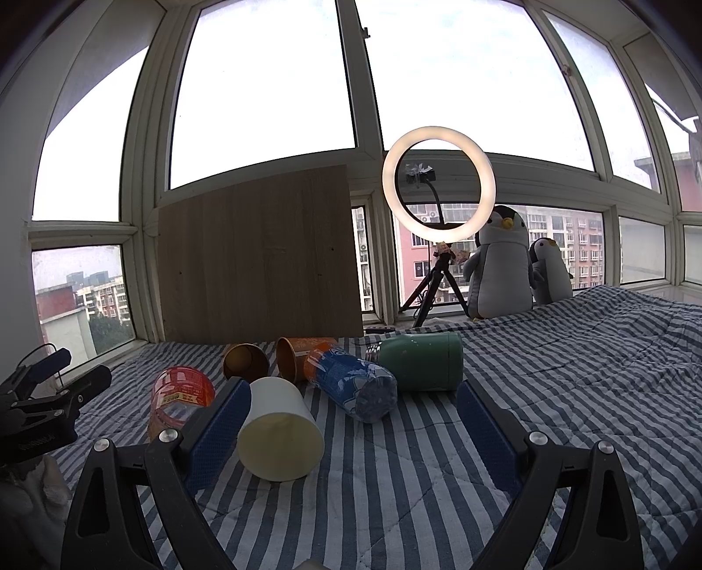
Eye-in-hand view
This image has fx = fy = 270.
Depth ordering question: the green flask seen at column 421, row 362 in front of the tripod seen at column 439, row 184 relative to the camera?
Yes.

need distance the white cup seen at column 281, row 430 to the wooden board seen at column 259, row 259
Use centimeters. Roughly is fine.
The actual distance between the white cup seen at column 281, row 430 and the wooden board seen at column 259, row 259 is close to 49 cm.

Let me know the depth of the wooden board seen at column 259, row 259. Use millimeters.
Along the camera's viewing axis, the wooden board seen at column 259, row 259 is 612 mm out.

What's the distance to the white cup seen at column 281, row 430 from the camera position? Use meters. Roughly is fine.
The z-distance from the camera to the white cup seen at column 281, row 430 is 0.19 m.

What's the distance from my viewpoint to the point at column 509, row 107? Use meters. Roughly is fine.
The estimated depth of the point at column 509, row 107 from the camera is 0.60 m.

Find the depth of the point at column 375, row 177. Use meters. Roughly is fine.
The point at column 375, row 177 sits 0.62 m from the camera.

